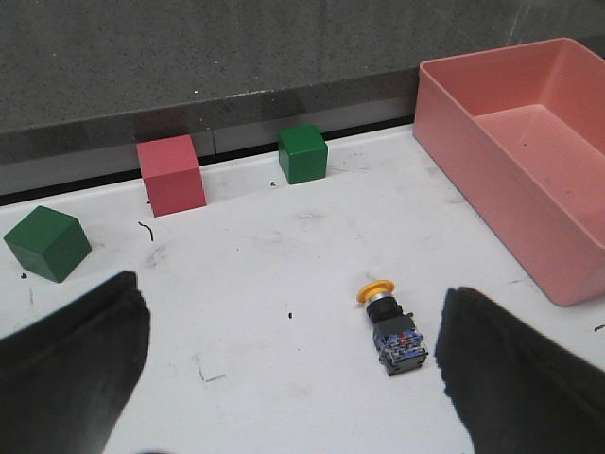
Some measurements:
the spot at (201,103) or the spot at (580,329) in front: spot at (580,329)
depth at the spot at (100,364) (mm): 87
camera range to the spot at (377,57) (mm): 601
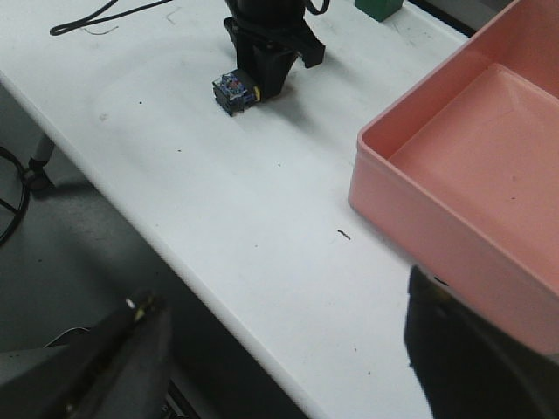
the spot at (367,353) or the spot at (408,136) in front: spot at (367,353)
depth at the spot at (362,264) (mm): 403
camera range to the spot at (210,105) (mm): 489
